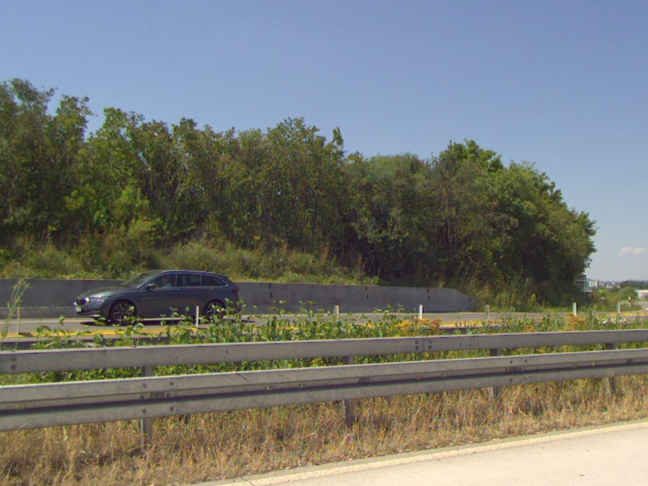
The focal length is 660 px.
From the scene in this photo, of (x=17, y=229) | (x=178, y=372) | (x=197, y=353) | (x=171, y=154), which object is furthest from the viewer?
(x=171, y=154)

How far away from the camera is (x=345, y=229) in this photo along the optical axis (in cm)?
2990

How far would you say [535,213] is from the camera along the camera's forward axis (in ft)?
145

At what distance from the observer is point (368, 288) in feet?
91.2

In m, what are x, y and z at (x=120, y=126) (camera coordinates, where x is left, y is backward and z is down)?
(7.66, -24.98, -4.22)

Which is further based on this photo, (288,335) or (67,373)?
(288,335)

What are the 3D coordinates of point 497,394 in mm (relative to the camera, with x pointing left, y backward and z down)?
(-1955, -7393, 1650)

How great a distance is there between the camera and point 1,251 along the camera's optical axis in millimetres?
20230

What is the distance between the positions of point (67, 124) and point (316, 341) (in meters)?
19.6

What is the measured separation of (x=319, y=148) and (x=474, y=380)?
22.5 meters

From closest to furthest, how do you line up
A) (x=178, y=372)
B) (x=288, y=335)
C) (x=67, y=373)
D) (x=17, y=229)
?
(x=67, y=373) < (x=178, y=372) < (x=288, y=335) < (x=17, y=229)

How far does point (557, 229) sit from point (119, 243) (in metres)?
32.1

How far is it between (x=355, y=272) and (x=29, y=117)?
1404 centimetres

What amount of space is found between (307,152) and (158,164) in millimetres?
6754

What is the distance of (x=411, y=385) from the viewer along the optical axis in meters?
6.41

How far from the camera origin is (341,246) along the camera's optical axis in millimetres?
30061

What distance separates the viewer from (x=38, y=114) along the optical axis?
23063mm

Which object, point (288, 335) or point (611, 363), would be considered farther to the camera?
point (611, 363)

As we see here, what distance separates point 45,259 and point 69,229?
2181 mm

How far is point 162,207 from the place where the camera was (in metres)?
24.7

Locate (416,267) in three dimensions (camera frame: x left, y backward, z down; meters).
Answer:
(-4.50, -32.19, 1.16)

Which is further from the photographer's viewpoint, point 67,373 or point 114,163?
point 114,163

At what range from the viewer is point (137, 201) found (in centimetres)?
2352
